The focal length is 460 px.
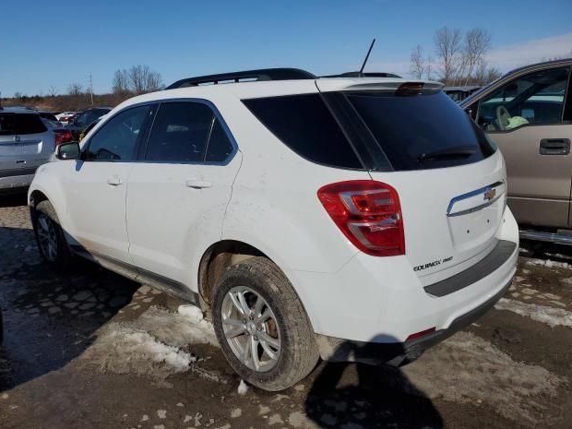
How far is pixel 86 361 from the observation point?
10.3 ft

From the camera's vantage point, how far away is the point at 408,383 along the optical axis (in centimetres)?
277

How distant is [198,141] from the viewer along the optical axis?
297 centimetres

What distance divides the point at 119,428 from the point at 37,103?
86650 mm

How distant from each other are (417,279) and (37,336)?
2.89 m

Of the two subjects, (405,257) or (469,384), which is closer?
(405,257)

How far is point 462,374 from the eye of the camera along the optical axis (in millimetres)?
2840

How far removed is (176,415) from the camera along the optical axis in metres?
2.57

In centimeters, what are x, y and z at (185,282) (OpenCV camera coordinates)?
(-67, 45, 308)

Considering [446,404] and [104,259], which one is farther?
[104,259]

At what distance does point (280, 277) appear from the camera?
2.44 m

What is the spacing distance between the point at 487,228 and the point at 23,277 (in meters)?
4.36

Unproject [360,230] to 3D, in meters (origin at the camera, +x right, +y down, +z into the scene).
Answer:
(0.34, 0.07, 2.14)

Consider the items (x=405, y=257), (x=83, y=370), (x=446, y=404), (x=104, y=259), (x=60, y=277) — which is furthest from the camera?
(x=60, y=277)

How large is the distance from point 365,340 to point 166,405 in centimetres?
125

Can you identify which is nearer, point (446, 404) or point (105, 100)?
point (446, 404)

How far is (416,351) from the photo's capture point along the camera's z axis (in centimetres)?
224

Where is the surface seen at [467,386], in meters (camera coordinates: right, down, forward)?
(1.06, 1.01, 2.73)

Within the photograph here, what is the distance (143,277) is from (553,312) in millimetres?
3156

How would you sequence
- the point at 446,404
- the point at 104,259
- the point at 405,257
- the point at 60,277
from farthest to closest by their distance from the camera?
the point at 60,277
the point at 104,259
the point at 446,404
the point at 405,257

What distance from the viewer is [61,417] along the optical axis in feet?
8.47

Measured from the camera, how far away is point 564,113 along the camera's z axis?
4138mm

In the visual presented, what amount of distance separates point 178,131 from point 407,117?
5.07ft
